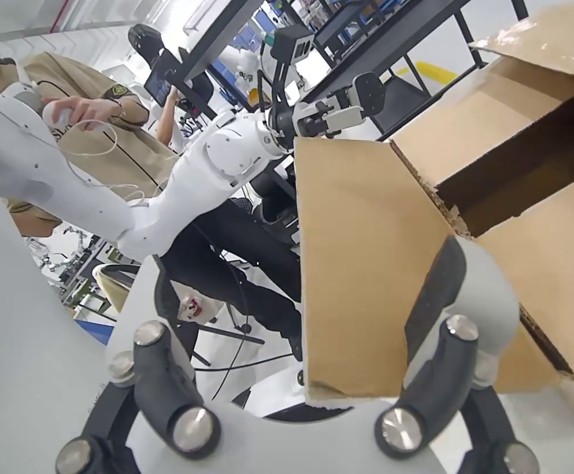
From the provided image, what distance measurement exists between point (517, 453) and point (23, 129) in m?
0.573

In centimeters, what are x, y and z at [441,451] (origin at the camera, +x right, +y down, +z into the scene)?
(15.3, 21.5, 26.5)

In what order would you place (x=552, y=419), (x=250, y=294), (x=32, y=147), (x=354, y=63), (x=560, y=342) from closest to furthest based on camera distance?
(x=560, y=342) < (x=552, y=419) < (x=32, y=147) < (x=354, y=63) < (x=250, y=294)

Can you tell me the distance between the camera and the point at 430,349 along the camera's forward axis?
73 mm

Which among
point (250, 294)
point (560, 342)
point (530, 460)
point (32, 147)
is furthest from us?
point (250, 294)

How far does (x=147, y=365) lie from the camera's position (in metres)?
0.075

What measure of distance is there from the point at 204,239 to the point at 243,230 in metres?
0.134

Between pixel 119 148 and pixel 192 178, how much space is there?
44.3 centimetres

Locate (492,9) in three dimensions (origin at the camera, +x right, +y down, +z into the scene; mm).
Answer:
(1477, -1649, 1718)

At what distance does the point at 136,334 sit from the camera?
82 mm

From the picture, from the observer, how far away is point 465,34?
81.6cm

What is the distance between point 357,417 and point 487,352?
0.144 feet

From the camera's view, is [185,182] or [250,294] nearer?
[185,182]

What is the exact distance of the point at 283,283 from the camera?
1.136 metres

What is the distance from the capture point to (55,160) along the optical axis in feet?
1.428

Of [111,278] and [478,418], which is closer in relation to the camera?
[478,418]

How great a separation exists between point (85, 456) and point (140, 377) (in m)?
0.020

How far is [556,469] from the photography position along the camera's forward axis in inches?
7.70

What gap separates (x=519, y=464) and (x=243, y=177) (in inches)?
19.11

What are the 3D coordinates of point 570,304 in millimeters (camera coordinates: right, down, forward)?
(150, 37, 131)

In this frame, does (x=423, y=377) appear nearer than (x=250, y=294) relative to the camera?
Yes

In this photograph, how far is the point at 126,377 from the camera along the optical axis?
0.267 feet

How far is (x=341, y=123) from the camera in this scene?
0.325m
